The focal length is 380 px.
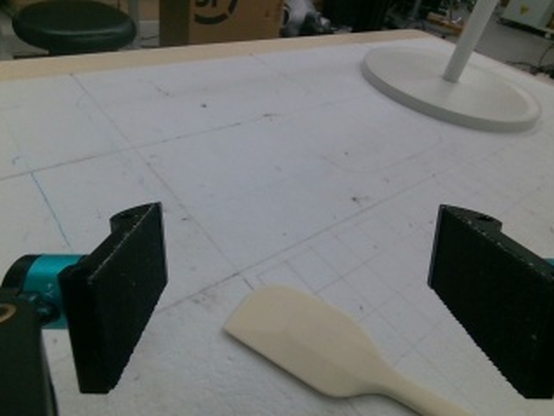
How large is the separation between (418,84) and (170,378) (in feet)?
1.32

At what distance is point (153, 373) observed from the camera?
14.5 centimetres

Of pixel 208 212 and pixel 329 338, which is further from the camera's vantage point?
pixel 208 212

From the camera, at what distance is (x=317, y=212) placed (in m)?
0.24

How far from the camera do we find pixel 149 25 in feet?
7.57

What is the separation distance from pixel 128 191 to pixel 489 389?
210 millimetres

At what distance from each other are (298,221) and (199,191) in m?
0.06

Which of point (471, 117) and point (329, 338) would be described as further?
point (471, 117)

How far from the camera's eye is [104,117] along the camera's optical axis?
0.28 meters

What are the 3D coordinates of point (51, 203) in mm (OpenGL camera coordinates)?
(-125, 2, -202)

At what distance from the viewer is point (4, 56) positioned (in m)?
1.43

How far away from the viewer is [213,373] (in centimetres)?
15.0

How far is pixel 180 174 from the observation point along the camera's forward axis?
243 mm

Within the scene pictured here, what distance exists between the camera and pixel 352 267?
0.685ft

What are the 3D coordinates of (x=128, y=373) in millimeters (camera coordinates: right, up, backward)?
(-58, -64, -143)

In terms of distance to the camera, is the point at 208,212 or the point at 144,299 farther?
the point at 208,212

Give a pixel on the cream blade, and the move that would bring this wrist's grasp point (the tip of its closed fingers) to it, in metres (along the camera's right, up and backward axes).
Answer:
(319,347), offset (0.014, -0.055, -0.054)

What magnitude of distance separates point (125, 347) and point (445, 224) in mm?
83
